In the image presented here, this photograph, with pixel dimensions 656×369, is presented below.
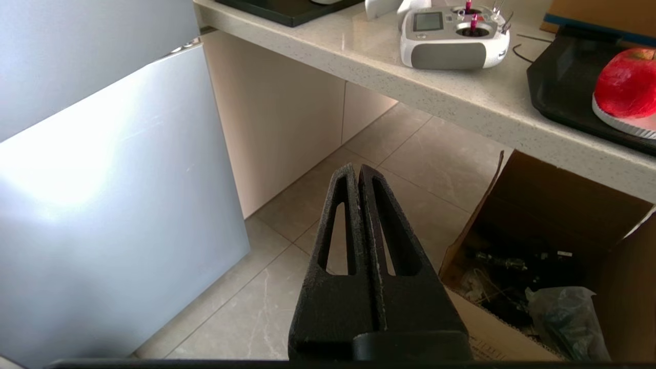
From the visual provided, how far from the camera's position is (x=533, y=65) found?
1.755 feet

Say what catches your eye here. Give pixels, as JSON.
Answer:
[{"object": "remote controller", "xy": [451, 35]}, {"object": "fruit", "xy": [626, 85]}, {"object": "dark tray", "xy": [564, 86]}, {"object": "cardboard box", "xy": [553, 245]}, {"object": "floor", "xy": [410, 169]}]

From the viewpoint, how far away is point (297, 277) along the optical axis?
1.199 meters

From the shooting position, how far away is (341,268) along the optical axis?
1198 mm
